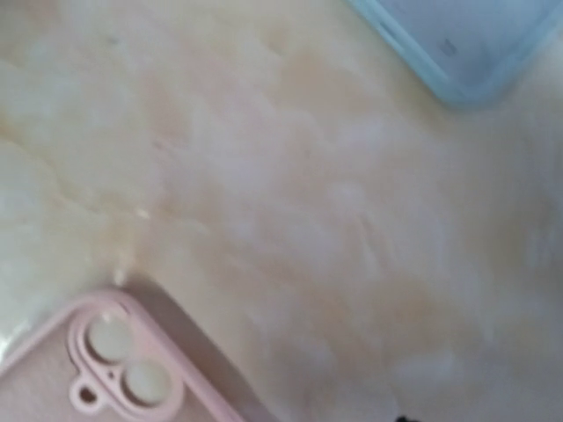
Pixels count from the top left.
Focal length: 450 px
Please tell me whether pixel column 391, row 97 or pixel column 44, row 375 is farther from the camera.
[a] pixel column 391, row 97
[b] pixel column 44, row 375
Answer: a
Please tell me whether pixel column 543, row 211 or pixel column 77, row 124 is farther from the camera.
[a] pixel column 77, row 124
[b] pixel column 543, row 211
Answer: b
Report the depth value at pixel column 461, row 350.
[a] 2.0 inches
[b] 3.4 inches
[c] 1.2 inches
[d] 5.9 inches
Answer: d
